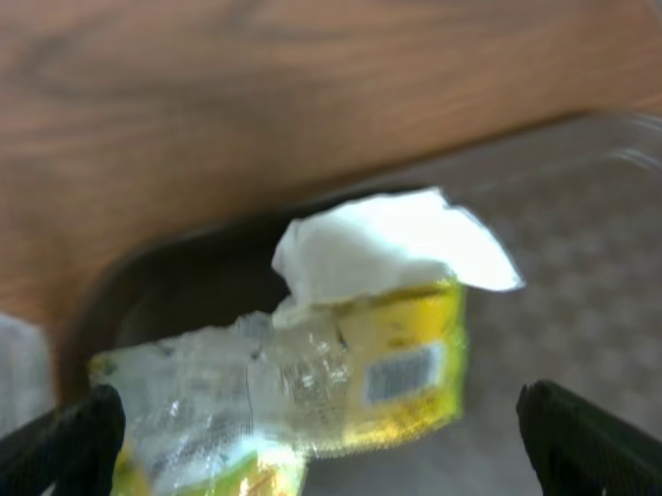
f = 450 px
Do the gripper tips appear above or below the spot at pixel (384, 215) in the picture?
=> Below.
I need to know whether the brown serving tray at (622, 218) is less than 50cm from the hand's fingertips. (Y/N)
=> Y.
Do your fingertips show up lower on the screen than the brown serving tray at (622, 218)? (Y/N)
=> Y.
